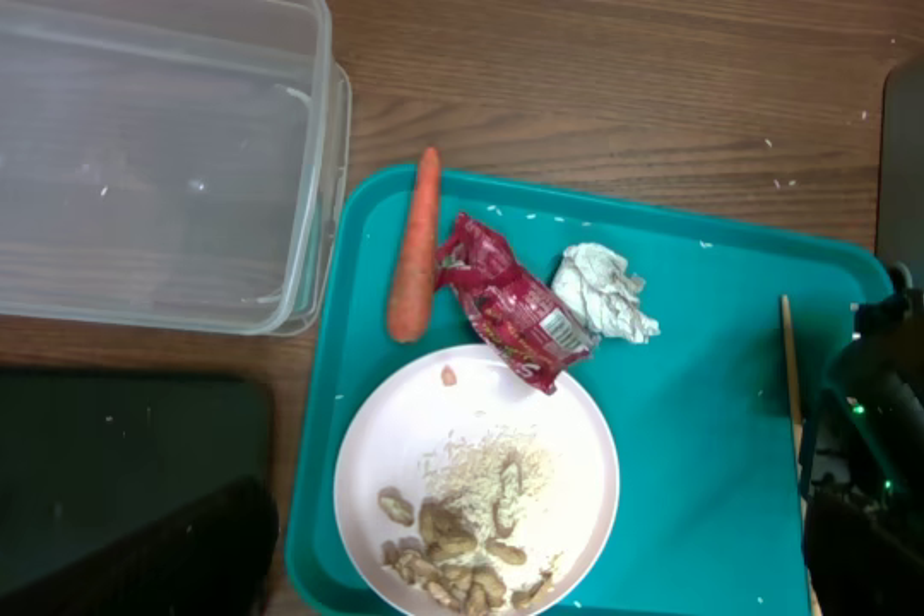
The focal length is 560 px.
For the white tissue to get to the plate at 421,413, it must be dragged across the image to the left.
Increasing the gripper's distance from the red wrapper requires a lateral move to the right.
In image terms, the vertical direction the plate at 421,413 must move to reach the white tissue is up.
